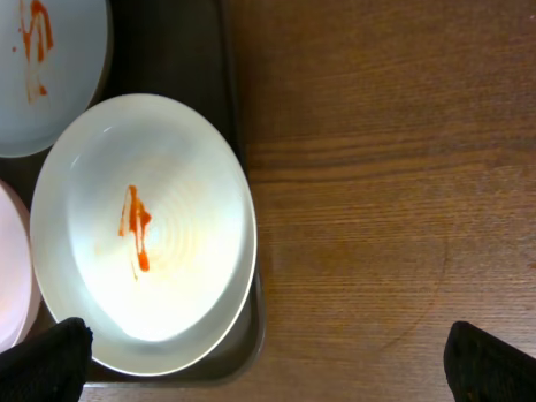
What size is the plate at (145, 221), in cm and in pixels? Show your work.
Actual size ~ 18.5 cm
Edge pixels: (143, 95), (143, 374)
Size in the image = 374 - 95 = 279 px
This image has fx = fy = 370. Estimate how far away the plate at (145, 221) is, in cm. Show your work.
Distance from the camera = focal length * actual size / size in the image = 370 * 18.5 / 279 = 24.5 cm
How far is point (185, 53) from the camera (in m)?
0.27
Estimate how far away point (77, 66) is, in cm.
28.4
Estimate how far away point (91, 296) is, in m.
0.28
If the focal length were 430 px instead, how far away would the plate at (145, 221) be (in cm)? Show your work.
Distance from the camera = focal length * actual size / size in the image = 430 * 18.5 / 279 = 28.5 cm
